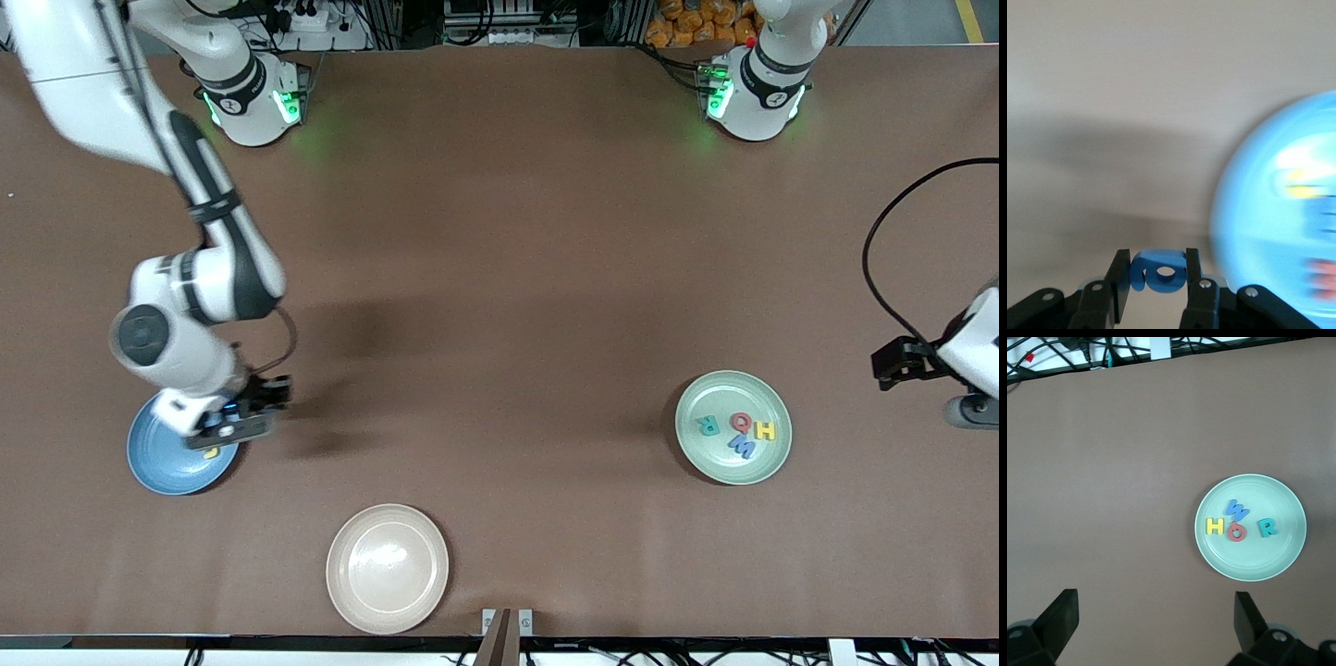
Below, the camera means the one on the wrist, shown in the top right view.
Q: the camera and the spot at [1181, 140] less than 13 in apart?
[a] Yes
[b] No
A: [a]
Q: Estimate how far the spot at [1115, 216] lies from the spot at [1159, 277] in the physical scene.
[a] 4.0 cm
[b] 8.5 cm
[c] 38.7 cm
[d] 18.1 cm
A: [b]
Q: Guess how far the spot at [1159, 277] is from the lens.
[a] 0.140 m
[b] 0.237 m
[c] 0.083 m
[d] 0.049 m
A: [a]
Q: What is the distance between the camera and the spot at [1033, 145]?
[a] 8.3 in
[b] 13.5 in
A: [a]
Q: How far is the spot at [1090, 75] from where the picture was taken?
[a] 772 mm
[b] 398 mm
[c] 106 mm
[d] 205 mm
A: [d]
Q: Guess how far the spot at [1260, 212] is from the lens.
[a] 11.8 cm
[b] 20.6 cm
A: [b]
